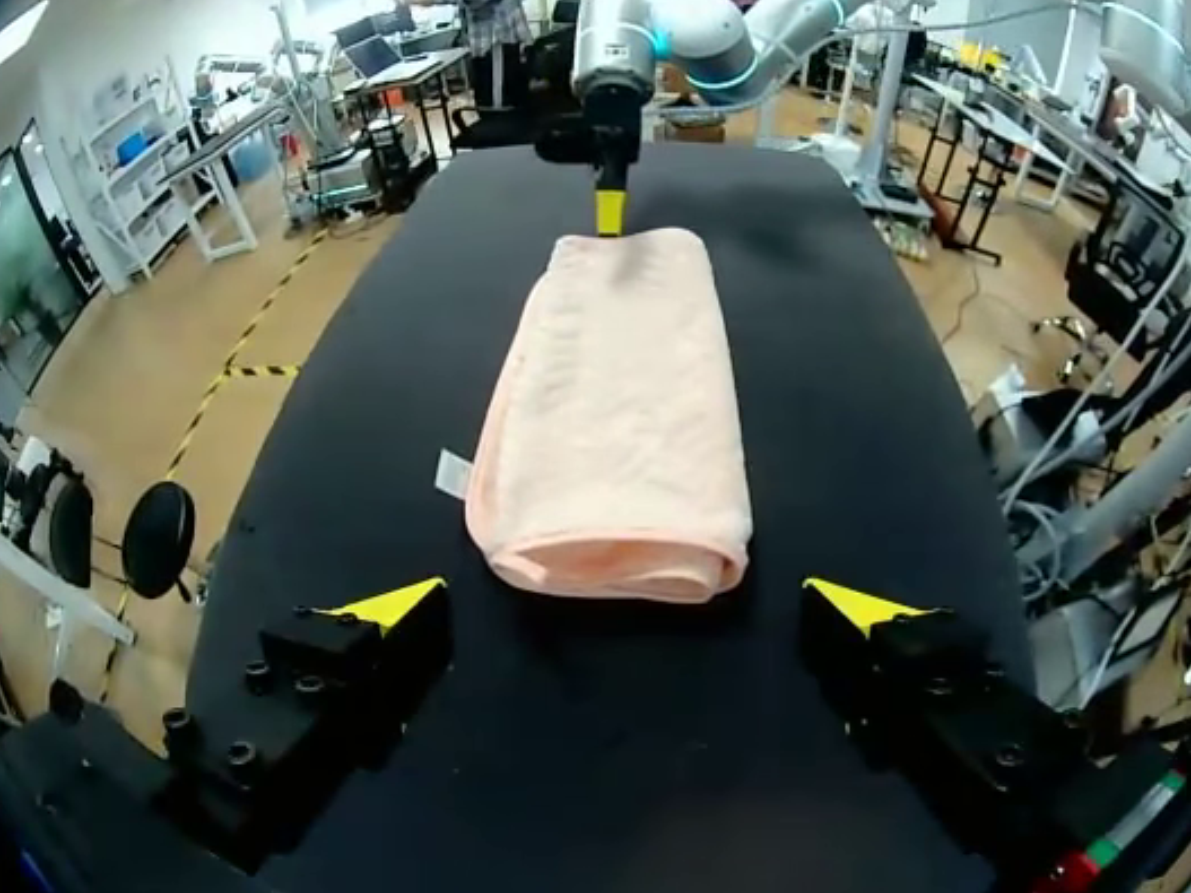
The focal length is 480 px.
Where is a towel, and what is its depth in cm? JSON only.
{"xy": [606, 489], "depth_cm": 28.9}
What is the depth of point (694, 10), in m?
0.410
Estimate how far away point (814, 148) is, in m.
2.239
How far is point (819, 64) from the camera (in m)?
3.067
